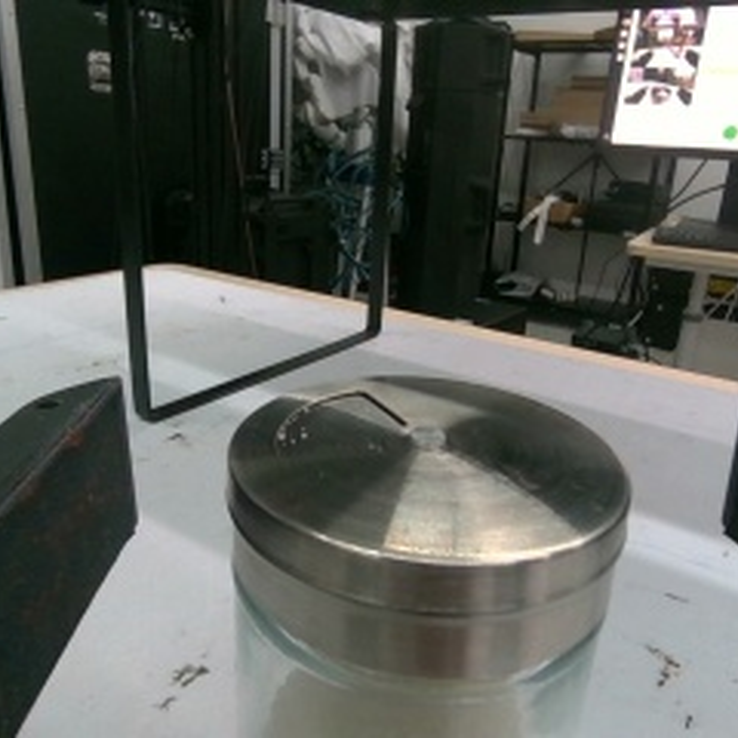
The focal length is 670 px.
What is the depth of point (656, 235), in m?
1.24
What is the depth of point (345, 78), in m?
2.71
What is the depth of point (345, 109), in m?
2.71
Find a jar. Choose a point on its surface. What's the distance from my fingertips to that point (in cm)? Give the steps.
Where the fingertips would meet: pixel (418, 406), depth ≈ 11.2 cm
Jar: pixel (422, 539), depth ≈ 6.5 cm
Ahead = object depth − fingertip depth = 6.5 − 11.2 = -4.7 cm
Right of the fingertips ≈ -0.3 cm
Down from the fingertips ≈ 1.0 cm
Distance = √(ahead² + right² + down²) = √((-4.7)² + (-0.3)² + 1.0²) = 4.8 cm
